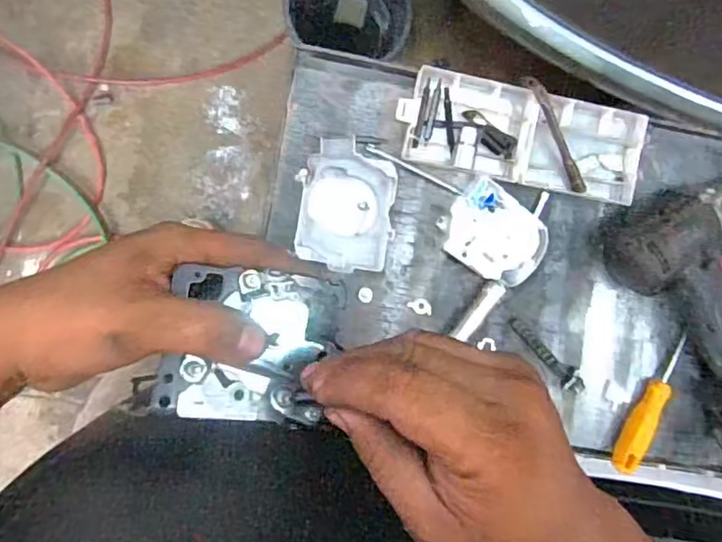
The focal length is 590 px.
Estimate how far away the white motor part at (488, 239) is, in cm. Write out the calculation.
Edge pixels: (451, 206), (540, 264)
Real span across the view ≈ 9.6 cm
Apparent span = sqrt((540 - 451)^2 + (264 - 206)^2) = 106 px
Depth = focal length * real span / apparent span = 590 * 9.6 / 106 = 53.4 cm
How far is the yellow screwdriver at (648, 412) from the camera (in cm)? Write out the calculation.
Edge pixels: (683, 333), (620, 473)
Real span across the view ≈ 14.2 cm
Apparent span = sqrt((683 - 620)^2 + (473 - 333)^2) = 154 px
Depth = focal length * real span / apparent span = 590 * 14.2 / 154 = 54.4 cm
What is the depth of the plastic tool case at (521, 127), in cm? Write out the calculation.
Edge pixels: (396, 109), (640, 160)
Real span across the view ≈ 23.2 cm
Apparent span = sqrt((640 - 396)^2 + (160 - 109)^2) = 249 px
Depth = focal length * real span / apparent span = 590 * 23.2 / 249 = 55.0 cm
